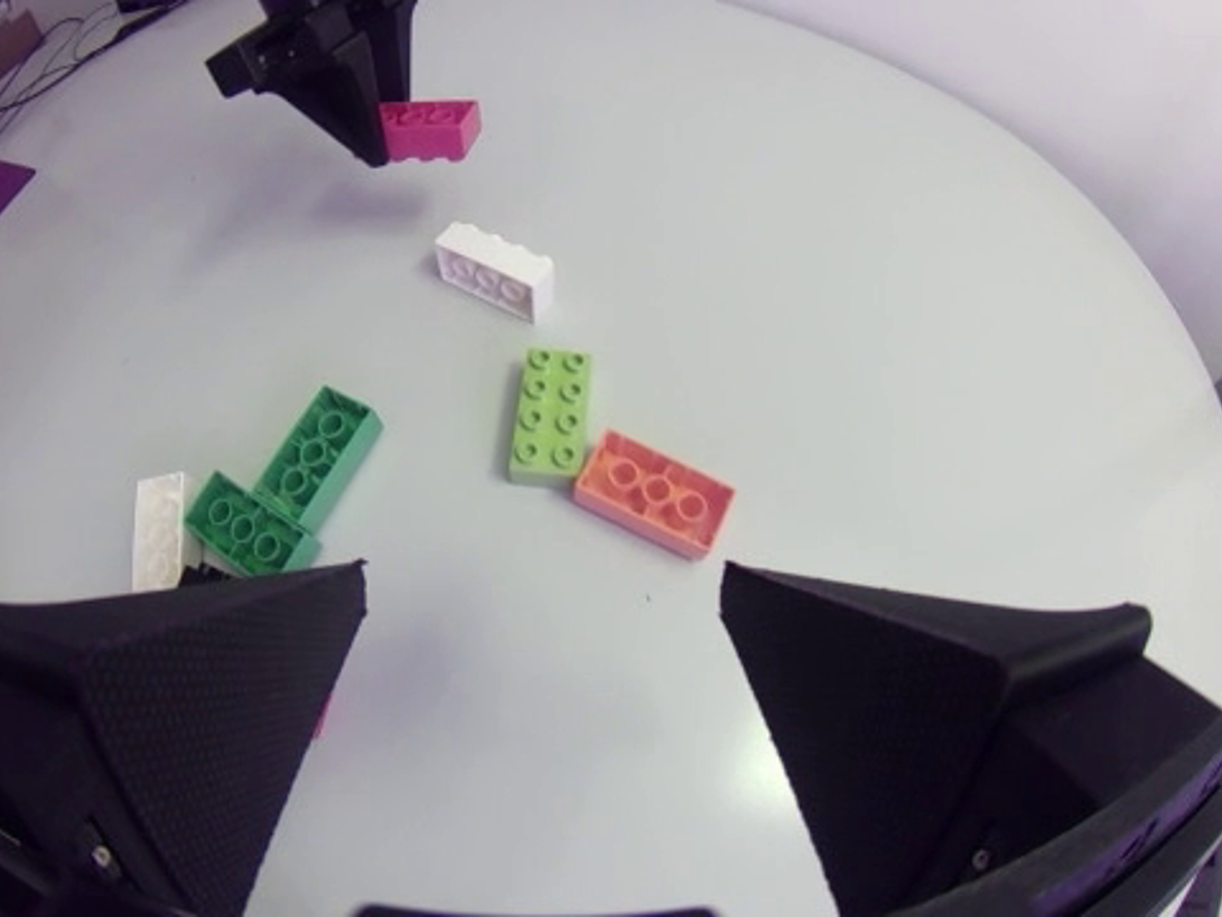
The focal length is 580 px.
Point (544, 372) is 0.8 inches above the work surface.
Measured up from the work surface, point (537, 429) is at 0.8 inches.
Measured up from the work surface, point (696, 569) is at 0.0 inches.
